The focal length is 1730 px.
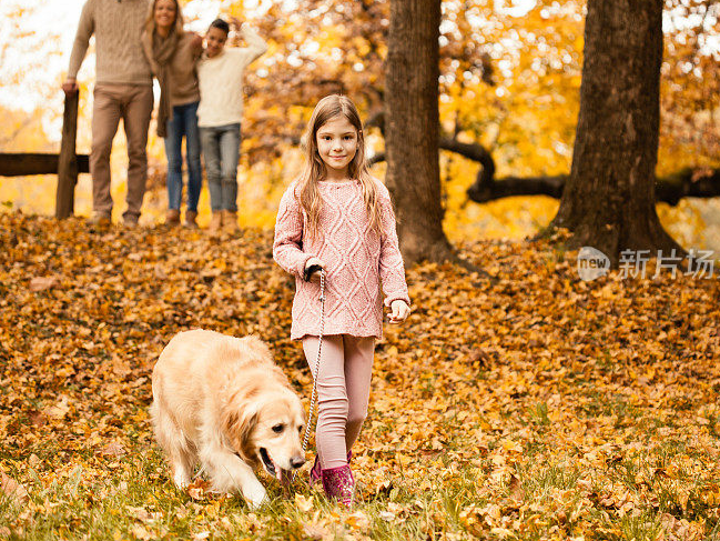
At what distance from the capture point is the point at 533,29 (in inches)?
1289

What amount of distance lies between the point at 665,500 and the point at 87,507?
2664 millimetres

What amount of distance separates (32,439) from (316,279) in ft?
13.1

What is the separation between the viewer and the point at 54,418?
12311mm

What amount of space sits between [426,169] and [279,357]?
4.48 meters

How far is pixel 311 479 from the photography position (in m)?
8.40

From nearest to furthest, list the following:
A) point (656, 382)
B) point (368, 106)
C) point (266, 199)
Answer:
point (656, 382) < point (368, 106) < point (266, 199)

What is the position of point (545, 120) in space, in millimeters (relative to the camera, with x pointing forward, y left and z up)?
(36665, -3942, 3187)

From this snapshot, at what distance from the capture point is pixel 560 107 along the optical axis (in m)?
34.8

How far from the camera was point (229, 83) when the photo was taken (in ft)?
65.9

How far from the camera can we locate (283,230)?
8.19 metres

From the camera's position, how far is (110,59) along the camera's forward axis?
20009 millimetres

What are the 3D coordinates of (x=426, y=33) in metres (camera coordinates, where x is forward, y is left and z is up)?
(18.86, -0.73, 2.58)

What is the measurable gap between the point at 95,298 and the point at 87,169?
224 inches

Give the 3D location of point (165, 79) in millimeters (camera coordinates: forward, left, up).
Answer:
(20362, 2289, 2250)

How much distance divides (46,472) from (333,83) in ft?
82.9

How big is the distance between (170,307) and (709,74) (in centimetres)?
1424

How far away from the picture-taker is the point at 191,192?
841 inches

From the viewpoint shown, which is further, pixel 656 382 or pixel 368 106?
pixel 368 106

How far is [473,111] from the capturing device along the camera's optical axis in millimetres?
36525

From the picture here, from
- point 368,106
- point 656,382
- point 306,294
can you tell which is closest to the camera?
point 306,294

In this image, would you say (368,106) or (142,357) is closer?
(142,357)

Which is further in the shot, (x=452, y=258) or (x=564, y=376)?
(x=452, y=258)
